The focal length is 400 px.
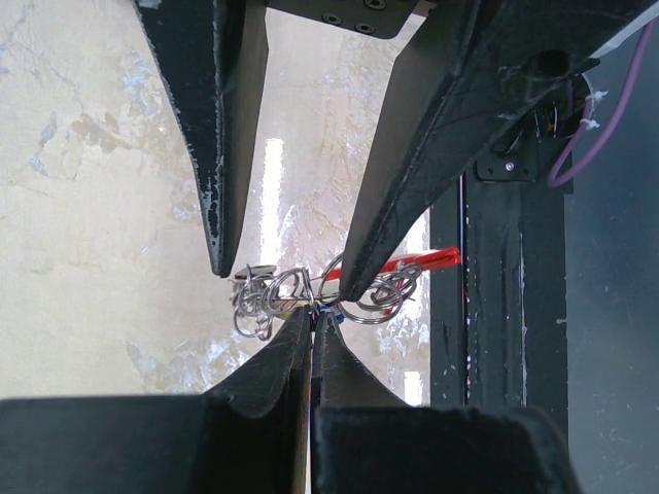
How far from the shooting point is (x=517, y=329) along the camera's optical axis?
0.447m

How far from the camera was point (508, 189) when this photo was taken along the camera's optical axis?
0.460 meters

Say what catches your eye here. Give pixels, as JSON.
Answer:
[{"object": "keyring", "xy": [275, 297]}]

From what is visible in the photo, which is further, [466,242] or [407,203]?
[466,242]

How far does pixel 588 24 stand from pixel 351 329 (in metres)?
0.409

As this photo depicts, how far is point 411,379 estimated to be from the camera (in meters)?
0.448

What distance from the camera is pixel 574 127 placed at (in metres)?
0.463

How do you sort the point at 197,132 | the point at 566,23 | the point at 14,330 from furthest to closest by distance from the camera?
1. the point at 14,330
2. the point at 197,132
3. the point at 566,23

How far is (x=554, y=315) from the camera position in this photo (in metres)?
0.448

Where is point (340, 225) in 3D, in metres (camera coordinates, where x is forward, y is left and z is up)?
(0.460, -0.005, 0.028)

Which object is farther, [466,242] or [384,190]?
[466,242]

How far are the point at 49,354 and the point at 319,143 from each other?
1.264 ft

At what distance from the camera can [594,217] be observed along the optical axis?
0.457 meters

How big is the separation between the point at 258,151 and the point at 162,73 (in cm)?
40.3

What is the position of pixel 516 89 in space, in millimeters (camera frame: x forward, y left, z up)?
(71, -32, 29)

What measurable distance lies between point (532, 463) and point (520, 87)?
0.063 metres

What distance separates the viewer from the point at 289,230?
0.458 metres

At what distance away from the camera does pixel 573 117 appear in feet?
1.524
